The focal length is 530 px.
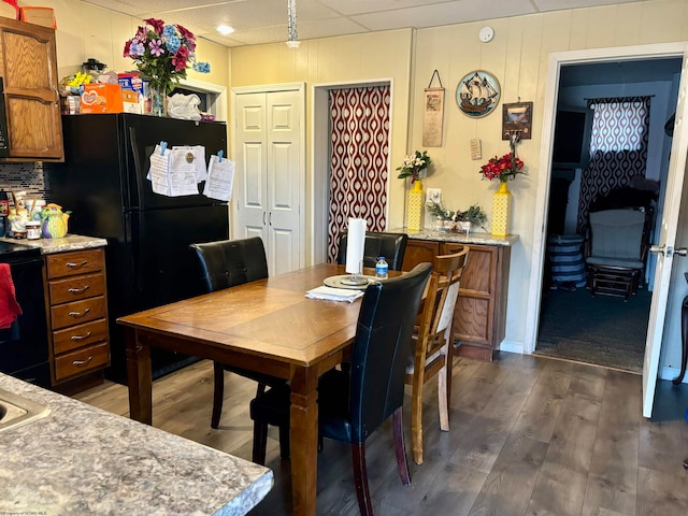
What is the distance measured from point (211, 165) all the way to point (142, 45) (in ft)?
2.69

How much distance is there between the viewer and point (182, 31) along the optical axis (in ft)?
10.5

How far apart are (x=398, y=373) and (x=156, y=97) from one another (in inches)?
92.1

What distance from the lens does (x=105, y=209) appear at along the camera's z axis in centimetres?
313

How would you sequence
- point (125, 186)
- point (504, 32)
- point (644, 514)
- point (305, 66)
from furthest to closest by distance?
point (305, 66), point (504, 32), point (125, 186), point (644, 514)

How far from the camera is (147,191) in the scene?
3148 millimetres

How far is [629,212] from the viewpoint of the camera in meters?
5.68

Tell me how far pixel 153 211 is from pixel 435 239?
1.88m

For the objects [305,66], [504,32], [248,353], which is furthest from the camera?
[305,66]

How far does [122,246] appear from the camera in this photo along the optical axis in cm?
311

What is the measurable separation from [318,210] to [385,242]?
168 centimetres

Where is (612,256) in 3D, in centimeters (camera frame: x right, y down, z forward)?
(293, -2, 574)

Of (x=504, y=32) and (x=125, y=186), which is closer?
(x=125, y=186)

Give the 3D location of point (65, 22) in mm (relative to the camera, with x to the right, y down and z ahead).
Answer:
(-1788, -1513, 3367)

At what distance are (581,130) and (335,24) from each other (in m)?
3.79

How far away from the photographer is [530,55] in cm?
365

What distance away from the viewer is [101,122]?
304 centimetres

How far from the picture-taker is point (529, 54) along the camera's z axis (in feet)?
12.0

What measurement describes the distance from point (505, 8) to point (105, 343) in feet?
10.9

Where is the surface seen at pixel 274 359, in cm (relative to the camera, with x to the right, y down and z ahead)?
(-22, 32, 166)

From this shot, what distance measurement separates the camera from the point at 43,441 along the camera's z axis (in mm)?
874

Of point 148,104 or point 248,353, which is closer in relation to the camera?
point 248,353

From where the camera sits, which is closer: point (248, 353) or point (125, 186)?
point (248, 353)
